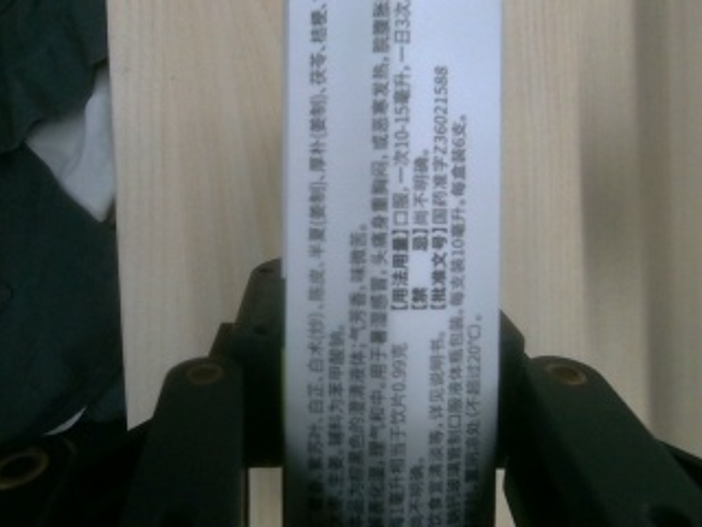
Where in the image do you see a carton, and how far from the camera (in mm)?

x=393, y=198, 67 mm

